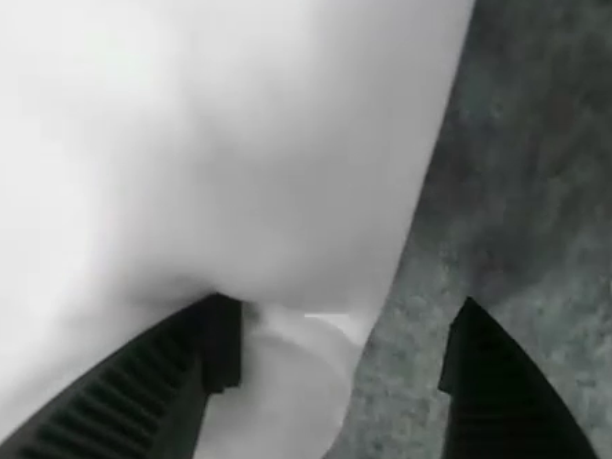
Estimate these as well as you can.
Operator: Tell me how far into the scene the spot at pixel (87, 348) sits, measured from the camera.
Robot: Around 5.1 inches
Operator: Tell me how far into the scene the spot at pixel (538, 123) sits, measured from the camera.
Robot: Around 4.4 inches
Operator: Tell me how far into the scene the spot at pixel (248, 352) sits, measured from the camera.
Robot: Around 5.0 inches
Operator: Tell me how far into the scene the spot at pixel (501, 128) sits, measured from the camera.
Robot: Around 4.5 inches
